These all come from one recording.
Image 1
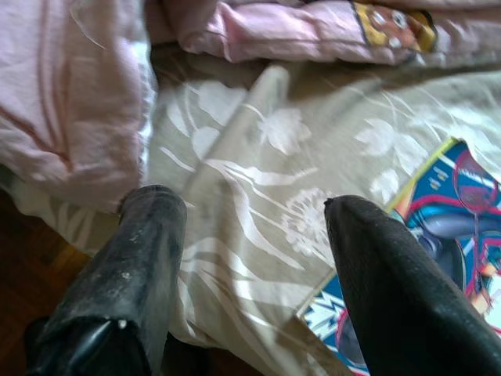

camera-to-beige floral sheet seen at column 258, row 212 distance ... 27 cm
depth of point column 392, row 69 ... 29 cm
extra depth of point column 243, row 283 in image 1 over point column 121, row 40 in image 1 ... 11 cm
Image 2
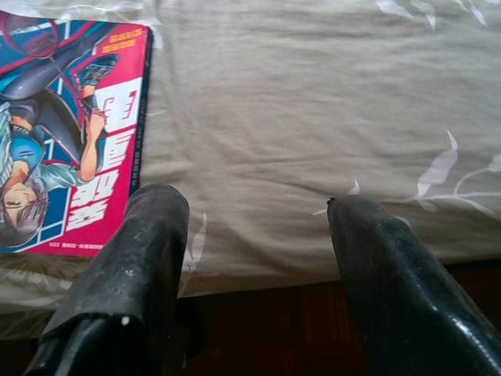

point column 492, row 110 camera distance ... 30 cm
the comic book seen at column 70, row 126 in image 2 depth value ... 26 cm
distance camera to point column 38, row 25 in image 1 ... 19 cm
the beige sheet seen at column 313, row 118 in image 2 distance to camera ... 29 cm
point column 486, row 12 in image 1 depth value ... 26 cm
